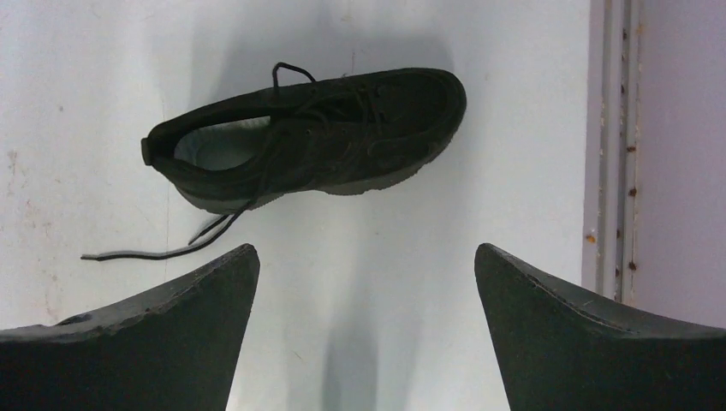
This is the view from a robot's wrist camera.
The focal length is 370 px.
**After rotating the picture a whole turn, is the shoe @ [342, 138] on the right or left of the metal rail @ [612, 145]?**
Left.

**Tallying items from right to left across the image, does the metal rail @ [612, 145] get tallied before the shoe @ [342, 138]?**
Yes.

